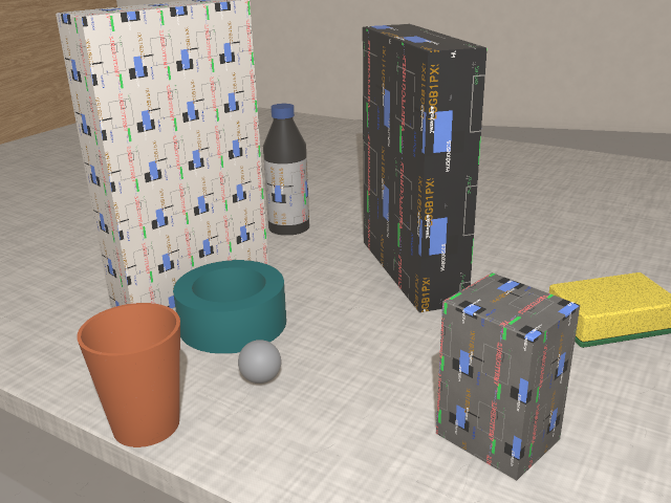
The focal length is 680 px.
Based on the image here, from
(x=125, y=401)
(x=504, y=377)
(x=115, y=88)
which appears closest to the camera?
(x=504, y=377)

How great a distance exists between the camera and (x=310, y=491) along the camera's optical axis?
51.0cm

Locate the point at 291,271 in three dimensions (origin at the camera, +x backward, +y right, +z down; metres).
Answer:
(-0.837, -0.053, 0.025)

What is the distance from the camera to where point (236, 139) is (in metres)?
0.755

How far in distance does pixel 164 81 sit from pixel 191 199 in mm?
129

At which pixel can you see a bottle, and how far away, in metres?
(285,174), 0.900 metres

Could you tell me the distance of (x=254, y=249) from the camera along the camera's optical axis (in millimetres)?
822

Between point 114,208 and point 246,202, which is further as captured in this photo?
point 246,202

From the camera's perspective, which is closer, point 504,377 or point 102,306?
point 504,377

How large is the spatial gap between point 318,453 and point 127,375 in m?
0.161

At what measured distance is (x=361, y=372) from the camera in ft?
2.116

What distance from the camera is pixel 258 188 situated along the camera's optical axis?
2.616 feet

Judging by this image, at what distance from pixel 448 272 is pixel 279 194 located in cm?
28.5

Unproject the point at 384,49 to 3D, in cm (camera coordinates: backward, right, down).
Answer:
(-73.3, 5.2, -21.6)

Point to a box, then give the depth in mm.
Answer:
(421, 157), 672 mm

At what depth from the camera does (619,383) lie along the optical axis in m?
0.621

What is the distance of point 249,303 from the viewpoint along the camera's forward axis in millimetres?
672

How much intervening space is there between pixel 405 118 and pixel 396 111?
2.4cm

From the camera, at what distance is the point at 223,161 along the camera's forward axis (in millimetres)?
752
